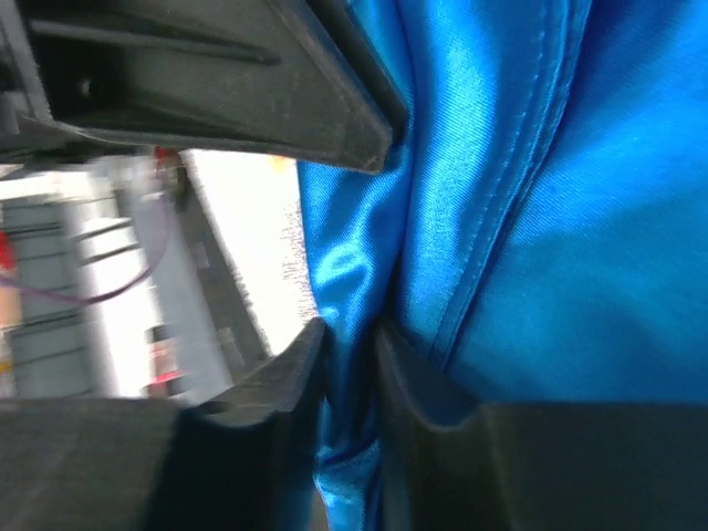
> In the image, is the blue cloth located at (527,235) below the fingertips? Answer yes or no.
no
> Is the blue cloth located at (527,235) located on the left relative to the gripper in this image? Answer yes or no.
no
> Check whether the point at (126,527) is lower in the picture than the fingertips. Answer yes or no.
yes
